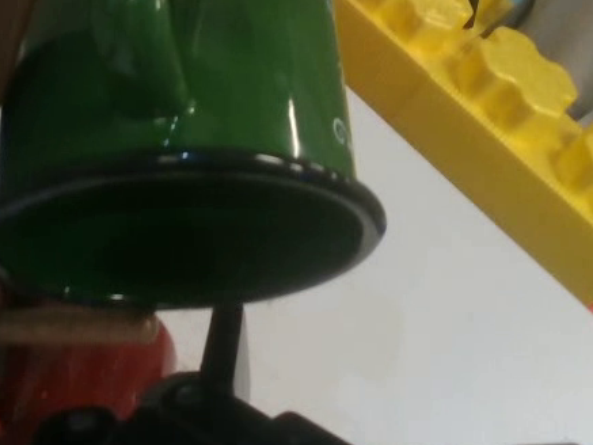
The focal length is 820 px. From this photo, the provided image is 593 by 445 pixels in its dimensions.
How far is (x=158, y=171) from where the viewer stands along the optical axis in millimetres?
146

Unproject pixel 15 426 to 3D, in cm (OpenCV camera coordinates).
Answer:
(-7.9, 5.7, 23.3)

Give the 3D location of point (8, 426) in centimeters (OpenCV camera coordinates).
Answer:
(-8.0, 5.7, 23.2)

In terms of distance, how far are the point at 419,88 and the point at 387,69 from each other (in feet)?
0.142

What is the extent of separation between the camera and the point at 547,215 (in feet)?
3.046

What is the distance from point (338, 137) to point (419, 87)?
77.7 cm

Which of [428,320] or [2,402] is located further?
[428,320]

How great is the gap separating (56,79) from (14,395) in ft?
0.382

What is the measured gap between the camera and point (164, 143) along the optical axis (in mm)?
147

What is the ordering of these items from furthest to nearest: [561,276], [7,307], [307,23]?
[561,276], [7,307], [307,23]

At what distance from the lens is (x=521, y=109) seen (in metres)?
0.906

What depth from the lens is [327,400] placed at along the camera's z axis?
0.447 metres

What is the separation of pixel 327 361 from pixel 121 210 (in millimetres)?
266

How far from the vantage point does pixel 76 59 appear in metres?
0.158

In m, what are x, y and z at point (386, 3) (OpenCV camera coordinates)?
(0.100, -0.246, 0.912)

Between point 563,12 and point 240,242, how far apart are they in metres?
0.820

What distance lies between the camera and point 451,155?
952 mm

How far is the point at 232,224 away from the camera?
224mm

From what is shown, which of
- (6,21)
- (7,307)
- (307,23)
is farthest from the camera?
(7,307)

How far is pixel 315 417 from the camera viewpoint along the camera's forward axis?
0.437 metres

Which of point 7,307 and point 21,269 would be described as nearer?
point 21,269

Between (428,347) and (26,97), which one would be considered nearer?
(26,97)

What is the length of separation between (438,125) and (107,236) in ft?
2.505
